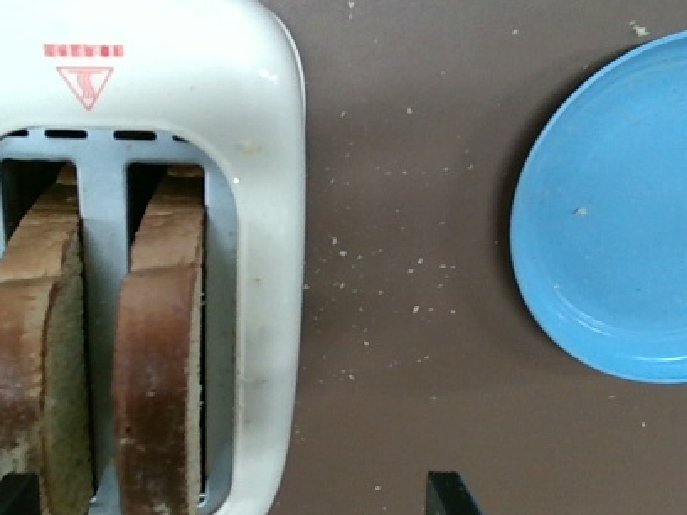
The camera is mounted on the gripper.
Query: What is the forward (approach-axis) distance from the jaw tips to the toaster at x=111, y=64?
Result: 40 mm.
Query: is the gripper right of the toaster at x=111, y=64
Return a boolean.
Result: True
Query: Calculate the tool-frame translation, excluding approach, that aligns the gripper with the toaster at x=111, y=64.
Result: Left: 39 mm, up: 111 mm.
